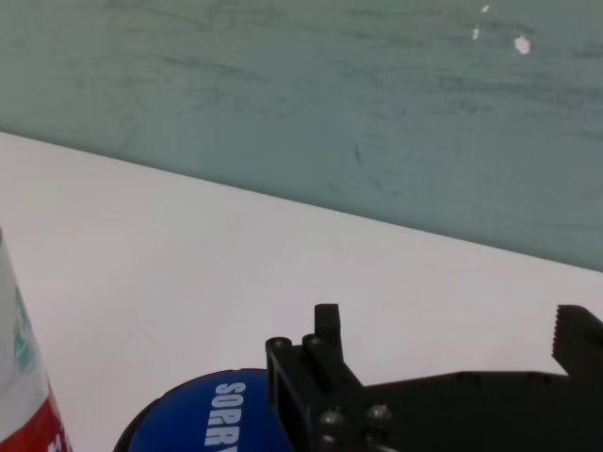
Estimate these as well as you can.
Pixel 431,371 lies at roughly twenty-six centimetres from the camera.
Ranking pixel 476,218 and pixel 9,41 by depth, the farther comes out as pixel 9,41.
From the viewpoint of this photo, pixel 428,317 is thirty centimetres away.
Along the camera's viewing axis, pixel 40,160 is fifty-eight centimetres out.
